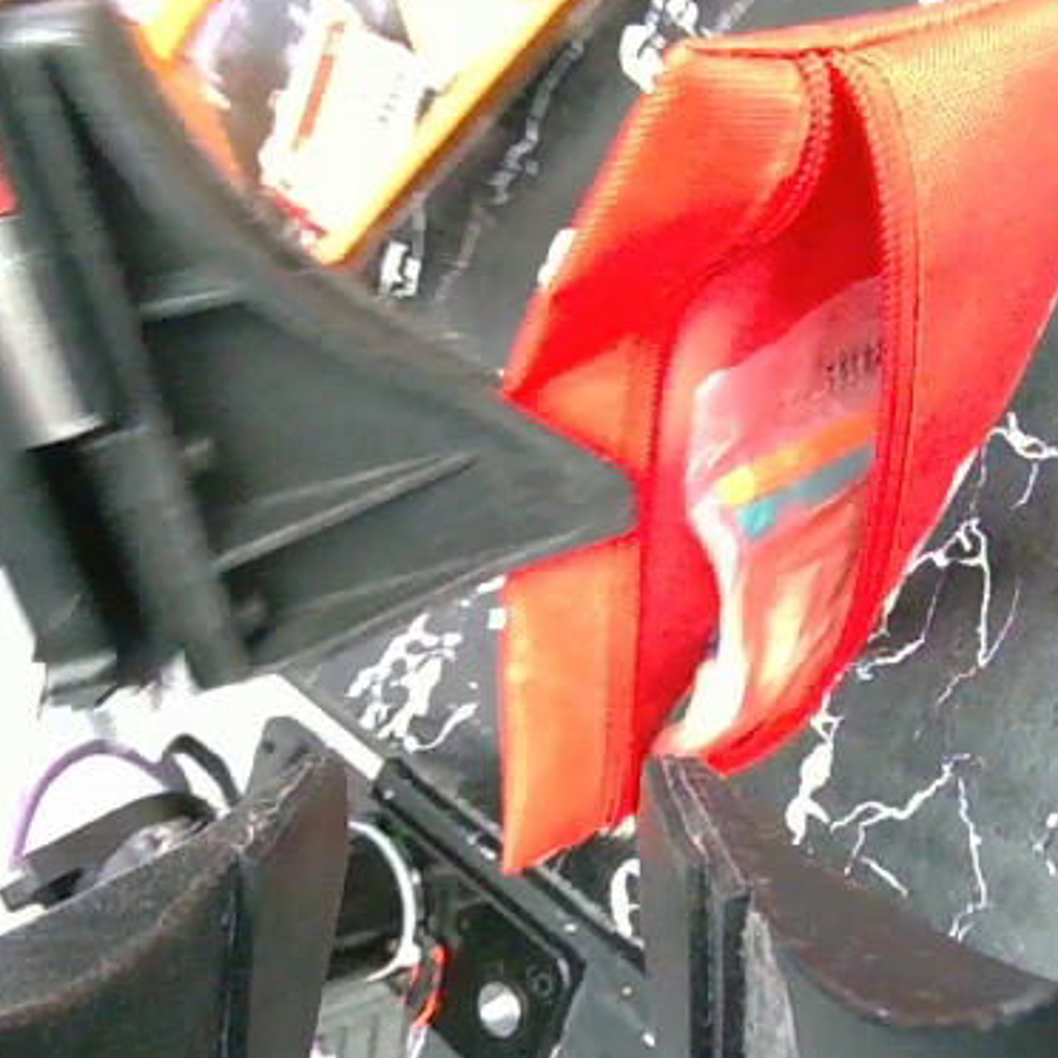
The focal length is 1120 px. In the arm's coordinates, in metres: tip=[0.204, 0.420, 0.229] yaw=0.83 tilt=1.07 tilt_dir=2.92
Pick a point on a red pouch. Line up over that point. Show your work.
Red pouch: at (823, 186)
Where the gripper would land: (1019, 702)
Gap right in the picture ≈ 0.024 m (measured parallel to the ground, though from here the point appears left of the landing spot)
Gap up in the picture ≈ 0.086 m
Picture right, in the arm's axes = (cos(yaw), sin(yaw)) = (cos(0.83), sin(0.83)) = (0.675, 0.738)
Picture up, in the arm's axes = (-sin(yaw), cos(yaw)) = (-0.738, 0.675)
Move = gap right × picture right + gap up × picture up = 0.024 × (0.675, 0.738) + 0.086 × (-0.738, 0.675) = (-0.047, 0.076) m
New position = tip + move = (0.204, 0.420) + (-0.047, 0.076) = (0.157, 0.496) m
Distance to move = √((-0.047)² + 0.076²) = 0.089 m
Already lined up (within 0.02 m)? 0.089 ≥ 0.02, so no
